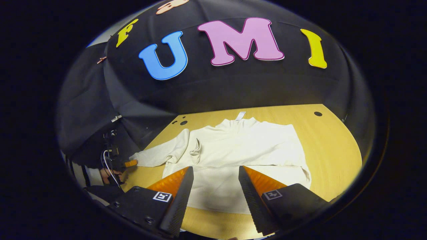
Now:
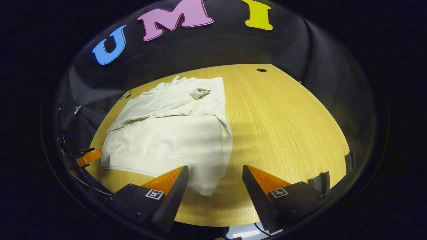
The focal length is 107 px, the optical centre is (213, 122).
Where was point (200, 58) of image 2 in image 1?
[265, 97]
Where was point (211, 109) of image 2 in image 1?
[296, 160]
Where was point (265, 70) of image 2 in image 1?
[321, 114]
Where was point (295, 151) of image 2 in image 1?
out of view
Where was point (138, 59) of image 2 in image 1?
[201, 86]
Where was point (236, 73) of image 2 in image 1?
[300, 117]
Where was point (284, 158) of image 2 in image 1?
out of view
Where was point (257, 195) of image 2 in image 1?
on the gripper
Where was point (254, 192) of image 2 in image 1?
on the gripper
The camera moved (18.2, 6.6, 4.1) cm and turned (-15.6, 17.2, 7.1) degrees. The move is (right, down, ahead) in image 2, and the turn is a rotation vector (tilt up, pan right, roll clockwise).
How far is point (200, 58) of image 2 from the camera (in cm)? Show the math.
Match in image 1: (265, 97)
Lens distortion: too large to triangulate
Depth by eye ≈ 51.4 cm
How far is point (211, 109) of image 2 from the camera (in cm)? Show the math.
Match in image 1: (296, 160)
Lens distortion: too large to triangulate
Depth by eye ≈ 27.7 cm
